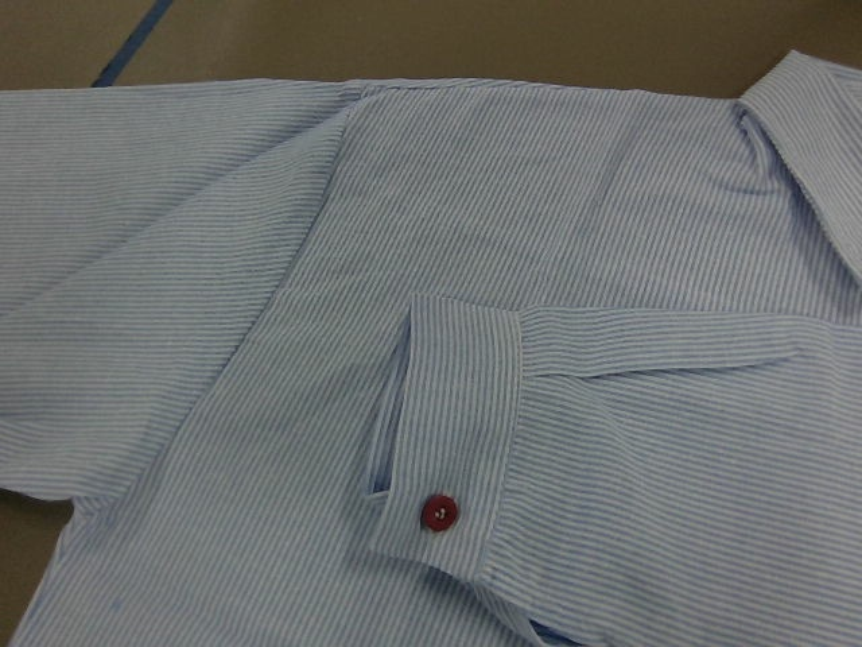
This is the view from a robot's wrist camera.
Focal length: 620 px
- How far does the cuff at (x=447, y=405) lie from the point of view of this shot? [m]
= 0.238
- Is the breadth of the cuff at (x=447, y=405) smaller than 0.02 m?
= no
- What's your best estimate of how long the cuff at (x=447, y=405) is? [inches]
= 3.9
